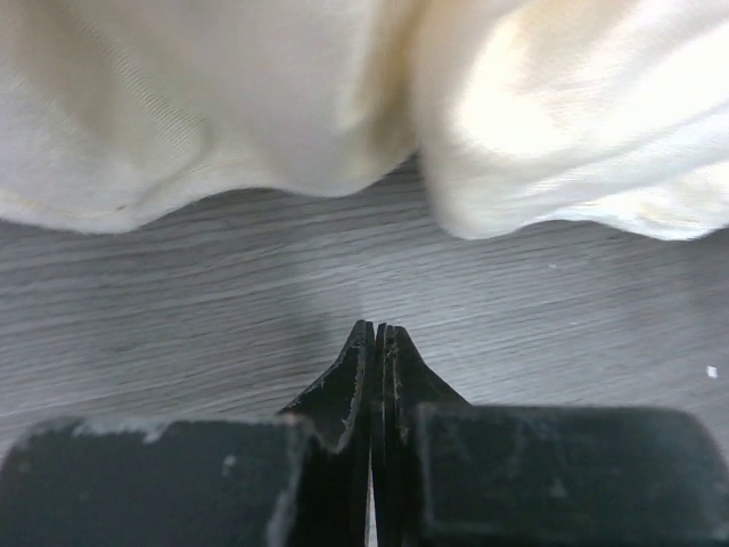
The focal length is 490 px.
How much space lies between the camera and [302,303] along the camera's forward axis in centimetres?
18.2

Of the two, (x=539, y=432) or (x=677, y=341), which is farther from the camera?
(x=677, y=341)

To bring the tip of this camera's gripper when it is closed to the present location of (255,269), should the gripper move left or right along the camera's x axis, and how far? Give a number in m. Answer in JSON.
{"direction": "left", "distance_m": 0.044}

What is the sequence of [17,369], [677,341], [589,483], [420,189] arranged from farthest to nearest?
1. [677,341]
2. [420,189]
3. [17,369]
4. [589,483]

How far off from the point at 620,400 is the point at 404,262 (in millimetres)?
113

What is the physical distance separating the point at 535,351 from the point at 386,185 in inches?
3.61

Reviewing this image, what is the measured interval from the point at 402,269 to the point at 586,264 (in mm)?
84

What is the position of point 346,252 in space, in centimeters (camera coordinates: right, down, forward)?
(-0.6, -0.8, 18.7)

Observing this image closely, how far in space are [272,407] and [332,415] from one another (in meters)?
0.102

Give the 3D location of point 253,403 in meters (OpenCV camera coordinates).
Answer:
(-0.039, 0.046, 0.175)

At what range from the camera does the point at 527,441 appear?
3.3 cm

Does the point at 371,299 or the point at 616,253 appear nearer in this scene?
the point at 371,299

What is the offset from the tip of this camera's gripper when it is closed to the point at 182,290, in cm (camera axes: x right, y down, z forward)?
(-6.8, -1.3, 2.5)

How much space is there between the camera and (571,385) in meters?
0.202

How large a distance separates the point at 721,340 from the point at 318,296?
7.52 inches

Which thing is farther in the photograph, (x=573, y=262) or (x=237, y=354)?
(x=573, y=262)

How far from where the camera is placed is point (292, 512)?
32 millimetres

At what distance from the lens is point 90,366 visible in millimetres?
166

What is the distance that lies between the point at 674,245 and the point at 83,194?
23.3 centimetres

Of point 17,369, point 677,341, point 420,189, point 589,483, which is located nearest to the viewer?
point 589,483

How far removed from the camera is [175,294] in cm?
17.3

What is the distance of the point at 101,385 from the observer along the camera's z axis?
166 millimetres

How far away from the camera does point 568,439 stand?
1.28 inches

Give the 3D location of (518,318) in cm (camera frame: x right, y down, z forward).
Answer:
(6.4, 1.9, 20.0)

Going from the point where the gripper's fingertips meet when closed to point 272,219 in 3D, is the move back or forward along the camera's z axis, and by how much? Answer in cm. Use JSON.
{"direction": "forward", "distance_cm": 3.3}

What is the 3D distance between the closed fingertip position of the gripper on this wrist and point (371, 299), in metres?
0.039

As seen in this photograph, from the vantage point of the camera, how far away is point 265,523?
0.030 m
